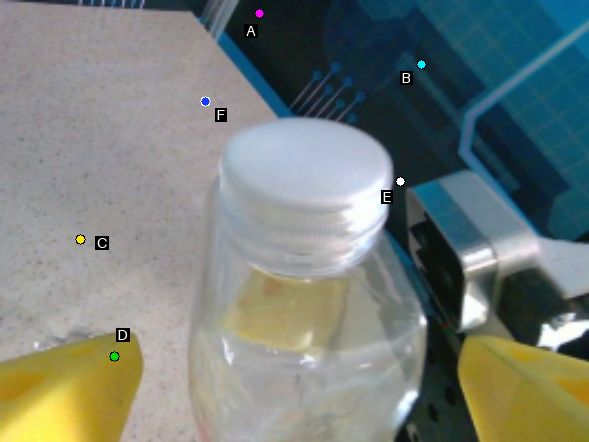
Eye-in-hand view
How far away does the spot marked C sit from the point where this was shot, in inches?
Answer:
Around 15.0 inches.
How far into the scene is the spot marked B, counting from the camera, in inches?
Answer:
Roughly 23.6 inches from the viewpoint.
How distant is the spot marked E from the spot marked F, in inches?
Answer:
Roughly 15.5 inches in a straight line.
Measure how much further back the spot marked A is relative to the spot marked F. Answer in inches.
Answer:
The spot marked A is 4.2 inches farther back.
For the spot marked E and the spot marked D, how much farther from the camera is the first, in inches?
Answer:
That's about 24.3 inches.
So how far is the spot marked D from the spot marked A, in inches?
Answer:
Estimated: 30.8 inches.
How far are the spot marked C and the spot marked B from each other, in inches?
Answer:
That's roughly 22.3 inches.
